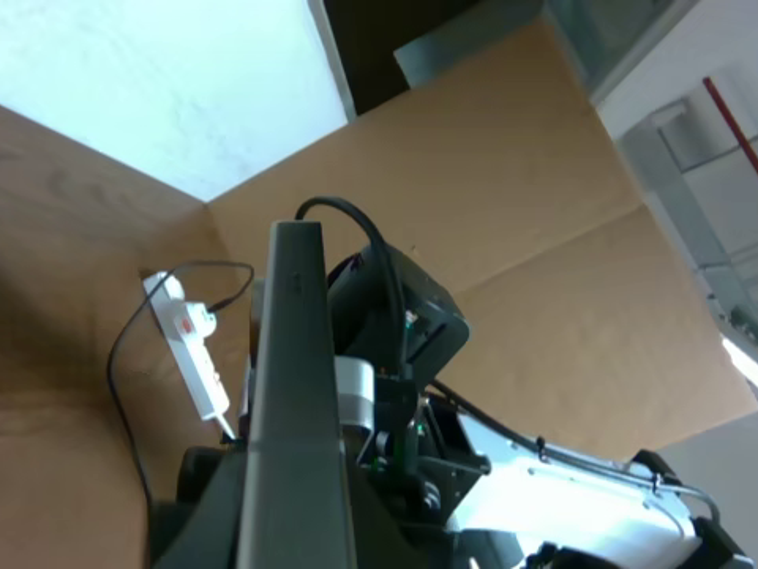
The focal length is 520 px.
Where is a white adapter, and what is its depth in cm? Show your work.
Location: (187, 323)
Edges: (169, 279), (226, 409)
Size in pixels = √((226 - 169)² + (409 - 279)²) = 142 px
Real size ≈ 19.6 cm
Distance from the camera = focal length · real size / size in pixels = 520 · 19.6 / 142 = 71.8 cm
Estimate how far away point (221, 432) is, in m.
0.721
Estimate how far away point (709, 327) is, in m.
0.883
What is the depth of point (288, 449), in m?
0.077
